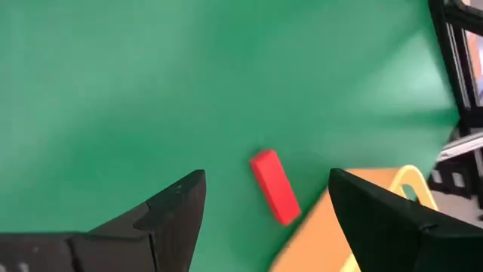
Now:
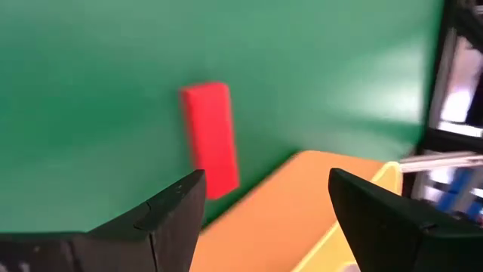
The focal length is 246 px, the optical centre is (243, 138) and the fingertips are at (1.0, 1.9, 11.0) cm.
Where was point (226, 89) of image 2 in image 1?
[275, 153]
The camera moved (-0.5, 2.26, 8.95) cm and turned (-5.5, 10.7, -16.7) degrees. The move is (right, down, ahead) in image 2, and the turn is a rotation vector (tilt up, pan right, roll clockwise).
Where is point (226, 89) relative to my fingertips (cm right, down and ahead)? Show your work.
Same point in image 1: (275, 153)
Lens distortion: small
Without the rotation = (275, 153) rotated by (5.5, -10.7, 16.7) degrees = (227, 131)
Shift in y = 131 − 89 = 42 px
Pixels from centre = 131 − 138 = -7 px
Depth = (focal length × move down − pixels from centre × move ahead) / shift = (246 × 2.26 − (-7) × 8.95) / 42 = (555.96 − (-62.65)) / 42 = 618.61 / 42 = 14.7 cm
Right of the camera = (x − centre x) × depth / focal length = (226 − 243) × 14.7 / 246 = -1.0 cm
Down from the camera = (y − centre y) × depth / focal length = (89 − 138) × 14.7 / 246 = -2.9 cm
Offset = (right, down, depth) − fingertips = (-1.0, -2.9, 14.7) − (1.0, 1.9, 11.0) = (-2.0, -4.8, 3.7) cm
Would the fingertips close on that exact spot? no
